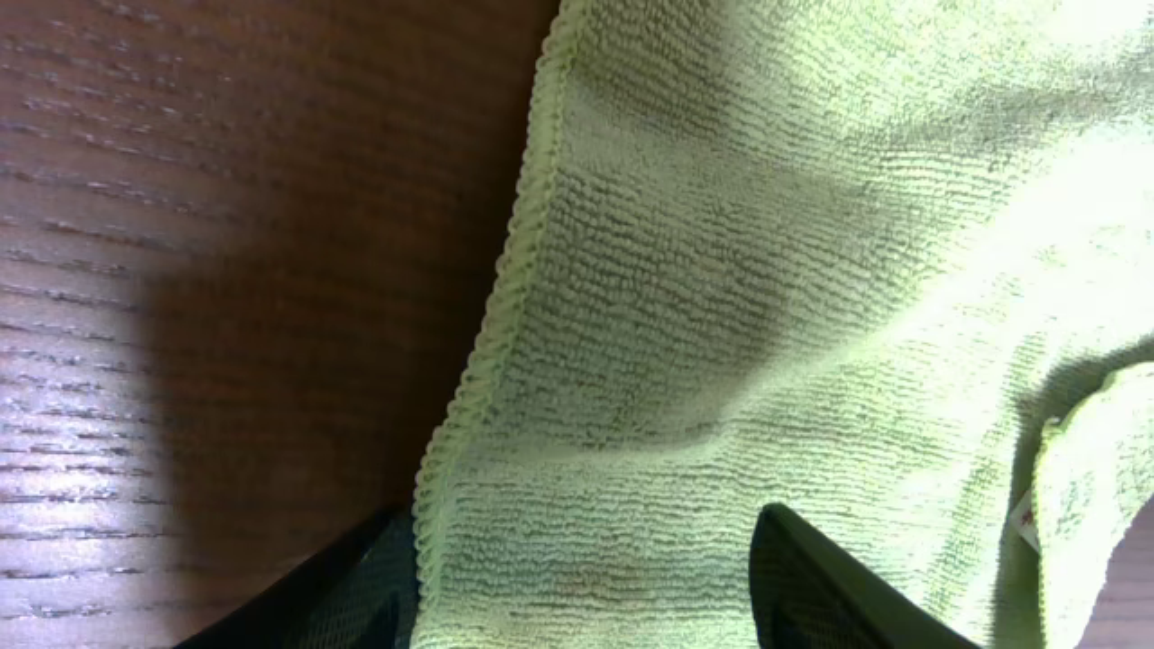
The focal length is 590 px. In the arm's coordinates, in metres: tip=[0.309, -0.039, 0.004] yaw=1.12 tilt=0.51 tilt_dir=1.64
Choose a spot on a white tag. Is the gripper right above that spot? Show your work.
White tag: pixel (1023, 512)
Where the gripper would land: (538, 490)
Offset right in the image ≈ 0.158 m
Offset up in the image ≈ -0.040 m
Image right, in the arm's axes = (cos(yaw), sin(yaw)) = (cos(1.12), sin(1.12)) = (0.436, 0.900)
Image up, in the arm's axes = (-sin(yaw), cos(yaw)) = (-0.900, 0.436)
Move = offset right · image right + offset up · image up = 0.158 · (0.436, 0.900) + (-0.040) · (-0.900, 0.436) = (0.105, 0.125) m
Goal = tip + move = (0.309, -0.039) + (0.105, 0.125) = (0.414, 0.086) m
Length of the move = √(0.105² + 0.125²) = 0.163 m
Lined up (within 0.02 m)? 0.163 ≥ 0.02, so no
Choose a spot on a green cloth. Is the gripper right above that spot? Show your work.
Green cloth: pixel (826, 262)
Where the gripper would land: (538, 490)
Offset right in the image ≈ 0.065 m
Offset up in the image ≈ 0.040 m
Image right, in the arm's axes = (cos(yaw), sin(yaw)) = (cos(1.12), sin(1.12)) = (0.436, 0.900)
Image up, in the arm's axes = (-sin(yaw), cos(yaw)) = (-0.900, 0.436)
Move = offset right · image right + offset up · image up = 0.065 · (0.436, 0.900) + 0.040 · (-0.900, 0.436) = (-0.008, 0.076) m
Goal = tip + move = (0.309, -0.039) + (-0.008, 0.076) = (0.301, 0.037) m
Length of the move = √((-0.008)² + 0.076²) = 0.076 m
Lined up (within 0.02 m)? 0.076 ≥ 0.02, so no
